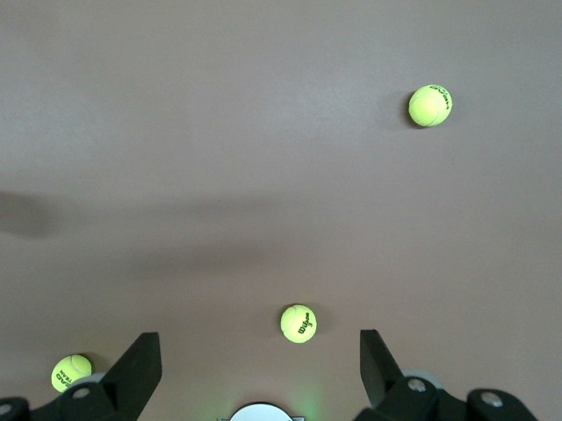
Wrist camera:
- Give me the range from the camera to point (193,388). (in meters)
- The camera is 0.711 m from point (193,388).
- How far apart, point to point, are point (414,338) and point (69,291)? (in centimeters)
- approx 69.9 cm
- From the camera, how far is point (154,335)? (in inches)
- It's about 6.0 in away.
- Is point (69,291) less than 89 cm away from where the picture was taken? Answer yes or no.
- Yes.
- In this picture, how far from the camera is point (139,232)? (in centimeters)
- About 64.5 cm.
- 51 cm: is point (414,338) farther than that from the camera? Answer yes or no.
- Yes.
